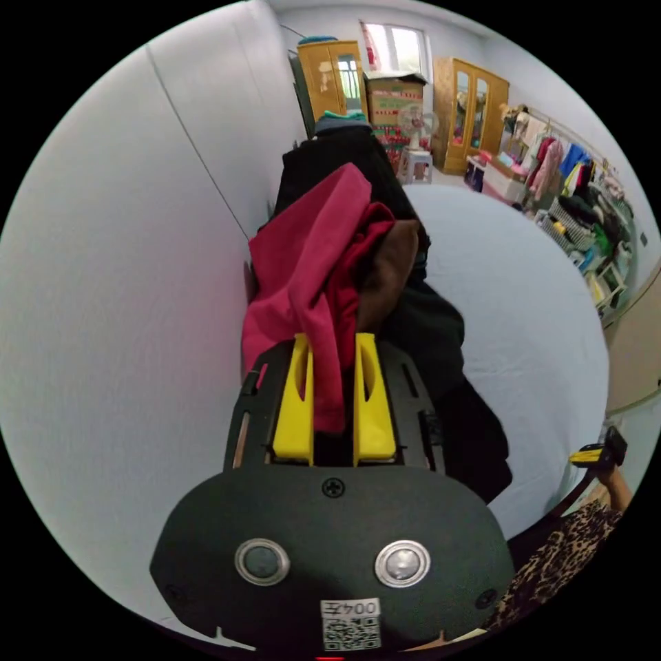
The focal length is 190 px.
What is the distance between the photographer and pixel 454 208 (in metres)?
0.699

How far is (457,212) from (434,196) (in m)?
0.157

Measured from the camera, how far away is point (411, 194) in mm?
767

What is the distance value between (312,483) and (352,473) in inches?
0.47

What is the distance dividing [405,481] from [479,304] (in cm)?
66.2

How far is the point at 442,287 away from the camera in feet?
1.823

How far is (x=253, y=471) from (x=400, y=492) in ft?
0.143

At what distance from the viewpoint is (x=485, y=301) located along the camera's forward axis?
0.512 m

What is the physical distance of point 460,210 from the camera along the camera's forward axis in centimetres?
69.2

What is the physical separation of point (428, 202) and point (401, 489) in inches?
42.02

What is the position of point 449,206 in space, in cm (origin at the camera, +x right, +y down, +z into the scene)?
(55.8, -62.2, 70.8)

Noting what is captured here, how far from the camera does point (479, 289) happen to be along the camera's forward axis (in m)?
0.530

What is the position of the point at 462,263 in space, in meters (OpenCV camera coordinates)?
(0.461, -0.262, 0.577)

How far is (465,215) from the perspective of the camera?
2.210 feet

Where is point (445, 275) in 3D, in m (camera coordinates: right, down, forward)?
(0.373, -0.204, 0.570)

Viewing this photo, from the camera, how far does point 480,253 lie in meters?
0.583

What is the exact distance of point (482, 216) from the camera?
2.182 ft
